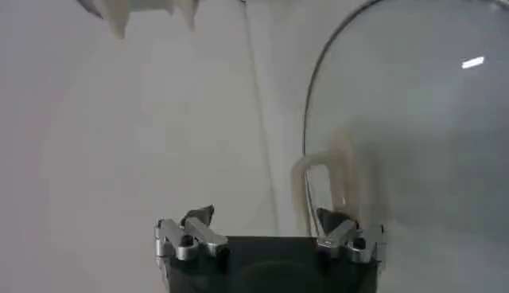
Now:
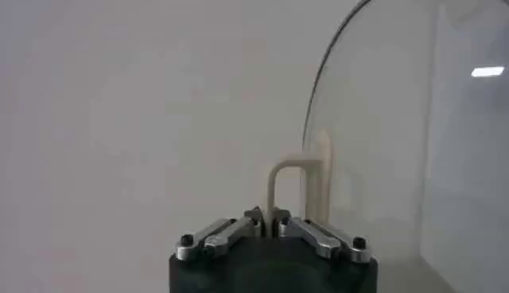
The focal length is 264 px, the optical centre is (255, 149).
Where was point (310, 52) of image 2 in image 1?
[143, 60]
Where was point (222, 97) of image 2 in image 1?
[61, 112]
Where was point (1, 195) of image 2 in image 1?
out of view
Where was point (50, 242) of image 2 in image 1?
out of view
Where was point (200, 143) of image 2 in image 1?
[43, 161]
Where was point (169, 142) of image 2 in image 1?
[5, 165]
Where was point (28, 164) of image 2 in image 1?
out of view
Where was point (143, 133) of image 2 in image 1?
out of view
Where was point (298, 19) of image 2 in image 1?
[127, 32]
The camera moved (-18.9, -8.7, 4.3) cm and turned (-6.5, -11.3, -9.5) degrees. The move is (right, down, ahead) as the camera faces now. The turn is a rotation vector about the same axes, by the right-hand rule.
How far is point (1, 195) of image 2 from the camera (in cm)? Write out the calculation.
In image 1: out of view, so can't triangulate
Depth ≈ 59.9 cm
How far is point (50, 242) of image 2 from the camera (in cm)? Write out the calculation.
In image 1: out of view, so can't triangulate
Depth ≈ 59.6 cm
